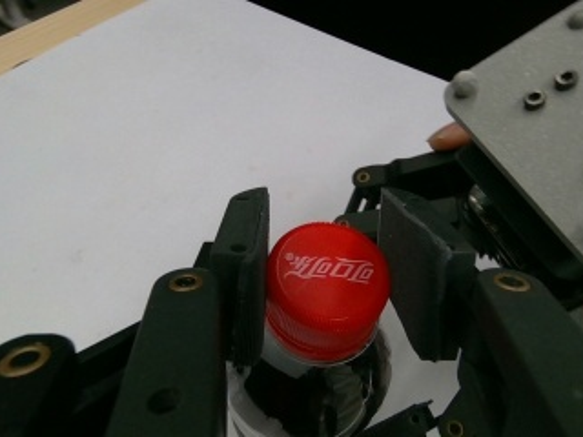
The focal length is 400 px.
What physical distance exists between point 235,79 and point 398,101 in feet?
0.574

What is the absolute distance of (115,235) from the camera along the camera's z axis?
29.3 centimetres

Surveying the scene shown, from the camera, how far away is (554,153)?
8.2 cm

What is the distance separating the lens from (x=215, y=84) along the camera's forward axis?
1.336 feet

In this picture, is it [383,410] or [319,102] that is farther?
[319,102]

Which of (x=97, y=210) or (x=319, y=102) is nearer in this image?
(x=97, y=210)

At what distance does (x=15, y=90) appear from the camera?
37.1 cm

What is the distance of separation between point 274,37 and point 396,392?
1.330ft

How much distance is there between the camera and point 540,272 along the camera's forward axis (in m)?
0.123

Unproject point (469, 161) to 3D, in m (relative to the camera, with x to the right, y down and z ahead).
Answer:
(0.048, -0.016, 0.107)

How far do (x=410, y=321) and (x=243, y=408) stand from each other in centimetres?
7.2

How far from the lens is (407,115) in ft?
1.348

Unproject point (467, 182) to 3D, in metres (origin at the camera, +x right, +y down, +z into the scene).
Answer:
(0.067, -0.014, 0.149)

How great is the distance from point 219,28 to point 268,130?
0.595 ft

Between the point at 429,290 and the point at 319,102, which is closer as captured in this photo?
the point at 429,290

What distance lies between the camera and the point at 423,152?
38.1 cm

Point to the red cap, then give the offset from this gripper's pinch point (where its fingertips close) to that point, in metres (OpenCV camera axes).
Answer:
(325,284), offset (-0.004, 0.009, -0.021)

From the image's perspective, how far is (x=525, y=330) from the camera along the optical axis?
6.0 cm
